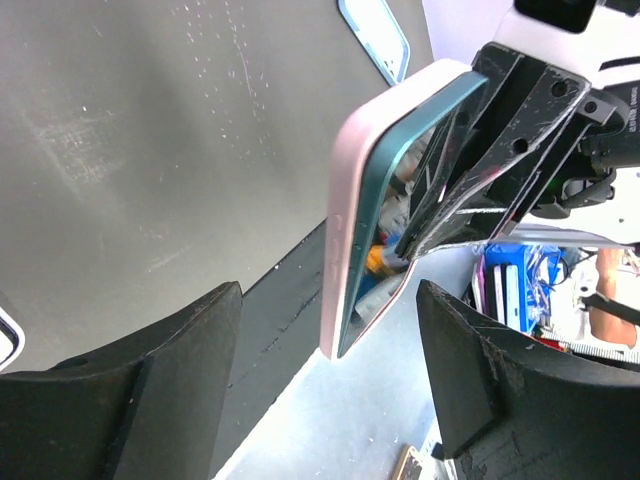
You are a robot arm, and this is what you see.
Could you work out how far sideways the hand needs to shift to line up with the pink phone case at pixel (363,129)? (Unit: centimetres) 1.0 right
How much reach is still needed along the approach axis to get level with the pink phone case? (Unit: centimetres) Just the number. 1.3
